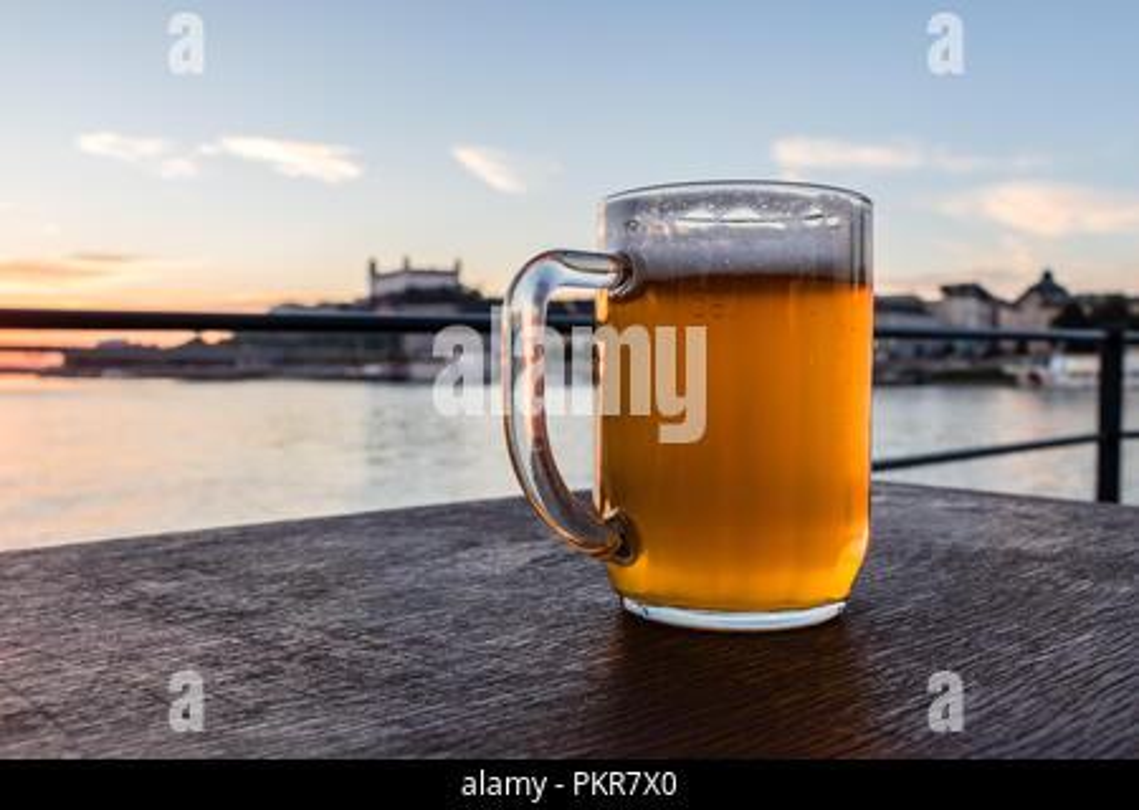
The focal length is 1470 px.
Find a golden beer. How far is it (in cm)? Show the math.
Location: (747, 446)
Edges: (717, 608), (780, 274)
Size in the image = √((780 - 717)² + (608 - 274)²) = 340 px
Actual size ≈ 11.4 cm
Distance = focal length · actual size / size in the image = 1470 · 11.4 / 340 = 49.3 cm
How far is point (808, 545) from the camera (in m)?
0.49
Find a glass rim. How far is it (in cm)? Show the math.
Location: (740, 186)
Edges: (606, 196), (871, 201)
Size in the image = √((871 - 606)² + (201 - 196)²) = 265 px
Actual size ≈ 9.1 cm
Distance = focal length · actual size / size in the image = 1470 · 9.1 / 265 = 50.5 cm
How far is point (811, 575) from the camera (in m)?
0.49
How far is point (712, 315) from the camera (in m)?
0.49
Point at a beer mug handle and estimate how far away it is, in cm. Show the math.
Location: (532, 396)
Edges: (542, 254), (565, 540)
Size in the image = √((565 - 542)² + (540 - 254)²) = 287 px
Actual size ≈ 9.2 cm
Distance = focal length · actual size / size in the image = 1470 · 9.2 / 287 = 47.1 cm
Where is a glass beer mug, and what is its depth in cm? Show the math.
Location: (745, 401)
Edges: (709, 183), (720, 629)
Size in the image = √((720 - 709)² + (629 - 183)²) = 446 px
Actual size ≈ 15.0 cm
Distance = focal length · actual size / size in the image = 1470 · 15.0 / 446 = 49.4 cm
